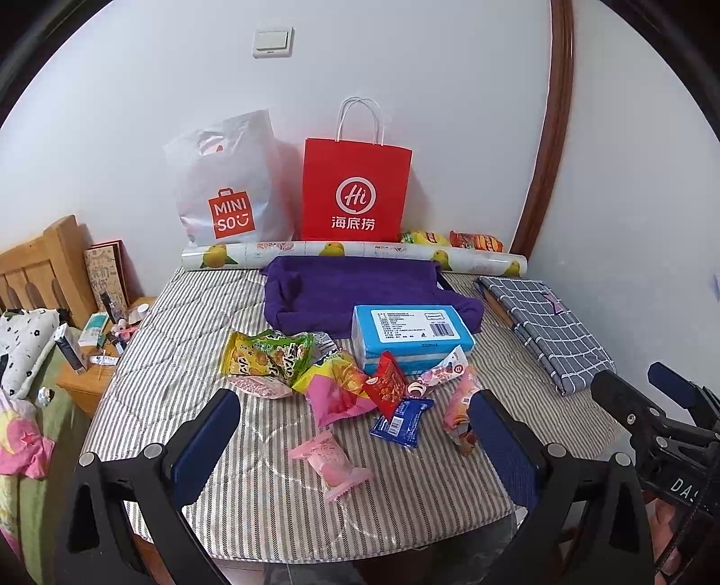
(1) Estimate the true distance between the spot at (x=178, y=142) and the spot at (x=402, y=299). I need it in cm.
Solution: 56.2 cm
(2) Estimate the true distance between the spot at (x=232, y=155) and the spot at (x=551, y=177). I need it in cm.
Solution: 86.9 cm
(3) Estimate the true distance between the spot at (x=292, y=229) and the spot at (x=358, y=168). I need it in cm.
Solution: 20.9 cm
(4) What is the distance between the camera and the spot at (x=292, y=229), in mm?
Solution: 612 mm
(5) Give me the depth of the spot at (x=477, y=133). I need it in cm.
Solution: 58.4 cm
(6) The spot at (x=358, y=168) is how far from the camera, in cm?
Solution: 51.8 cm
